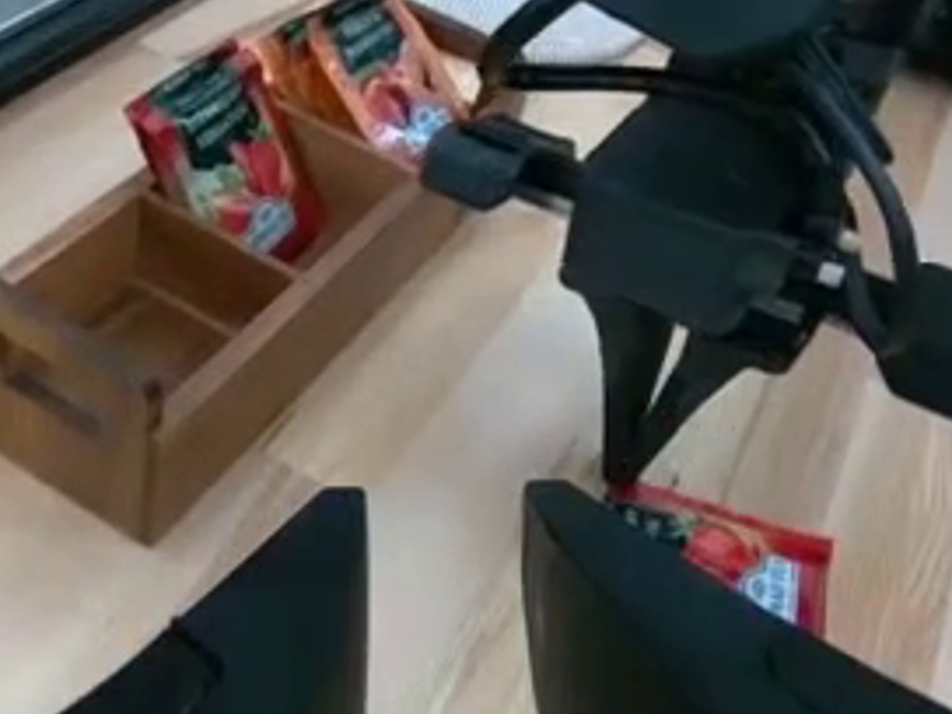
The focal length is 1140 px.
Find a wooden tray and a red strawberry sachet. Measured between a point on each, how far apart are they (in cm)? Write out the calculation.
Wooden tray: at (169, 313), depth ≈ 39.1 cm
Red strawberry sachet: at (750, 554), depth ≈ 36.3 cm
Difference across the image ≈ 20.6 cm
Depth difference = 39.1 − 36.3 = 2.8 cm
Straight-line distance = √(difference across the image² + depth difference²) = √(20.6² + 2.8²) = 20.8 cm
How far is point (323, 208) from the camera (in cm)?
43.2
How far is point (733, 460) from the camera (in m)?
0.40
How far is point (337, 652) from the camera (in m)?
0.07
